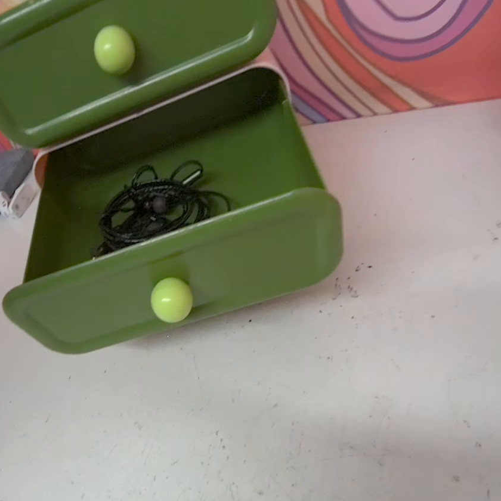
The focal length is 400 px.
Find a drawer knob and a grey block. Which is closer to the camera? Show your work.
Drawer knob: at (170, 294), depth ≈ 23.2 cm
Grey block: at (11, 164), depth ≈ 69.2 cm
Compare the depths: 23.2 < 69.2
Answer: drawer knob
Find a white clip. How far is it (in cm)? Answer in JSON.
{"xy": [11, 204], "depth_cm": 60.9}
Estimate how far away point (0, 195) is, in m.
0.633
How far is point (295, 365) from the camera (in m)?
0.290
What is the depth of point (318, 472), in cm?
23.9
